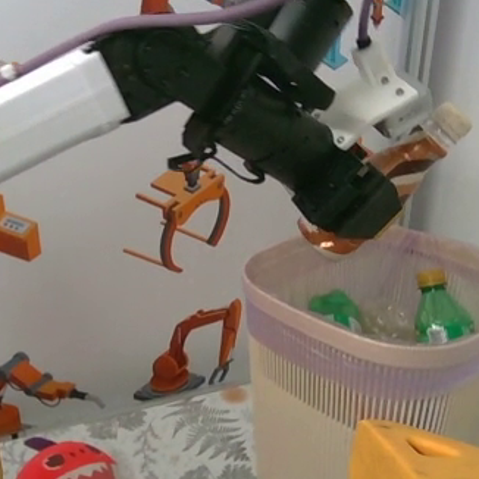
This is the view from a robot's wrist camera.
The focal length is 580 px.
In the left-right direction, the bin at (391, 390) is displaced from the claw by 184 mm right.
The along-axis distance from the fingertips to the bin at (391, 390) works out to 311 mm.
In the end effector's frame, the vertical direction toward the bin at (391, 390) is down.
